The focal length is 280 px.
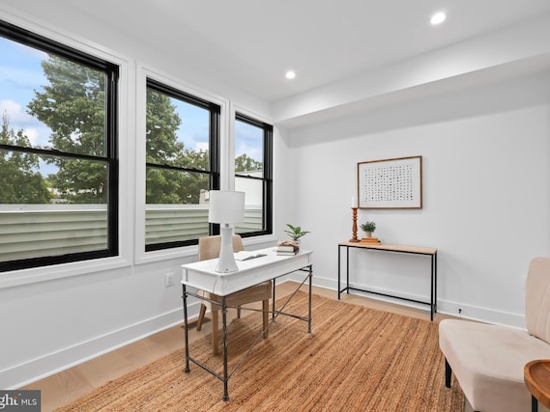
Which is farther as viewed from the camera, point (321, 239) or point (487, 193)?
point (321, 239)

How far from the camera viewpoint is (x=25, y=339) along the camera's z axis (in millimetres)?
1937

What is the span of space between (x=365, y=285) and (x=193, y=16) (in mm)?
3488

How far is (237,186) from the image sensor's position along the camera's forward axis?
3.77 meters

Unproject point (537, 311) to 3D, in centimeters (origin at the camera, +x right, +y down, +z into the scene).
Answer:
(159, 64, 161)

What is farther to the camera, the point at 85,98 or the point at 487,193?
the point at 487,193

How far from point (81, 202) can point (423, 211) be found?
3.46 meters

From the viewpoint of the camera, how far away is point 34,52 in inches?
82.3

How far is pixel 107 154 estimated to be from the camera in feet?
8.02

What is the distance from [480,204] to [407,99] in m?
1.43

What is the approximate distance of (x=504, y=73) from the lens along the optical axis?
2.55 m

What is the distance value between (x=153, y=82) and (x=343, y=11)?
1.86 metres

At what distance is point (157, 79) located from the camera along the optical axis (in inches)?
107

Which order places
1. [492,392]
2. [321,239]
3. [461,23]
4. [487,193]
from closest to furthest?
[492,392], [461,23], [487,193], [321,239]

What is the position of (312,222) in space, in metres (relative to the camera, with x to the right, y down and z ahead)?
(0.58, 0.25, 4.16)

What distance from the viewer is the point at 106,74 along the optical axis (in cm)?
246

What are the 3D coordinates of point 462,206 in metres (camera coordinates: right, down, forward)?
(2.04, 0.01, 2.93)

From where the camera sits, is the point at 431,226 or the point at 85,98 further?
the point at 431,226

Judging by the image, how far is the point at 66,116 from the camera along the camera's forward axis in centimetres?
225

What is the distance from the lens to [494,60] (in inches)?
94.1

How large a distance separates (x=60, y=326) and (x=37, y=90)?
1768mm

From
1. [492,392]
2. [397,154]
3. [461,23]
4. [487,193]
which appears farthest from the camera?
[397,154]

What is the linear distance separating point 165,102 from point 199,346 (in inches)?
94.0
